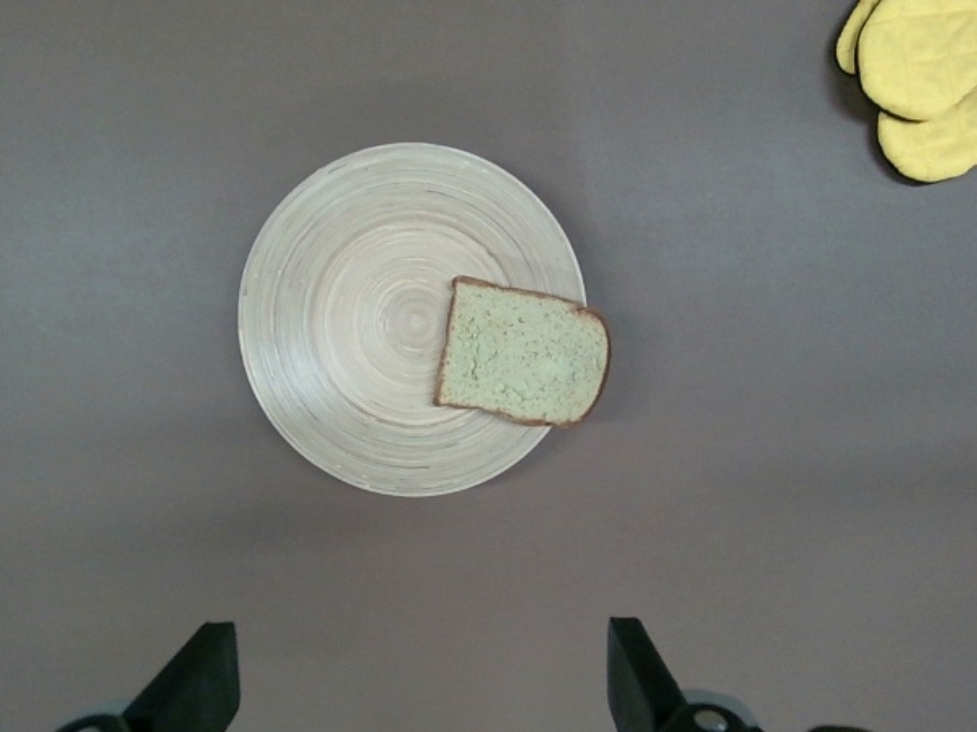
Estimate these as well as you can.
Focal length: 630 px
### How far are the pincers' tips from the bread at pixel (527, 354)? Use mm. Digits only.
381

### How far off is the plate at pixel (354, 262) from the fingertips in each gripper direction? Use mm. Digits only. Positive means right and up and forward.
[-89, +144, +405]

